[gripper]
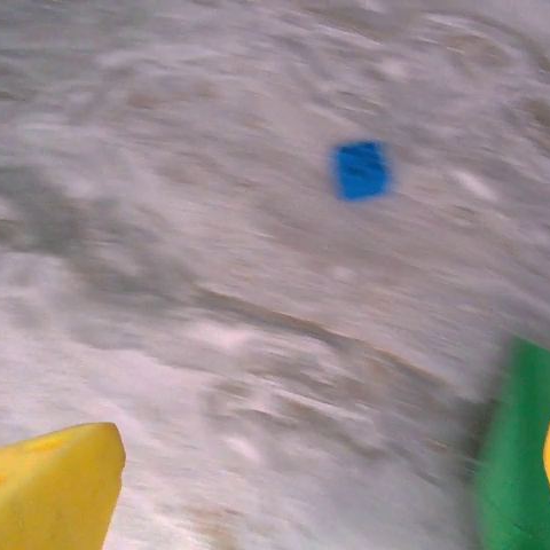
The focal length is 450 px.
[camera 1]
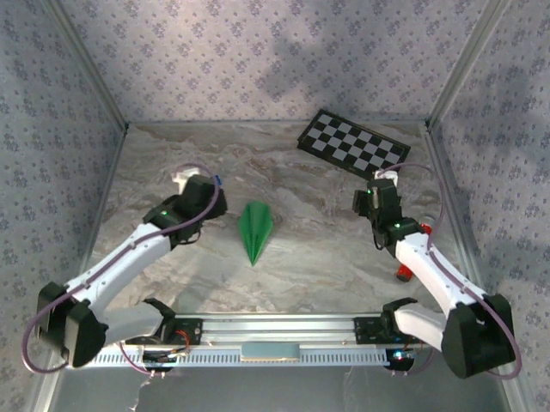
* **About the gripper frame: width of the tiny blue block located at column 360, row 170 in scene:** 3.6 cm
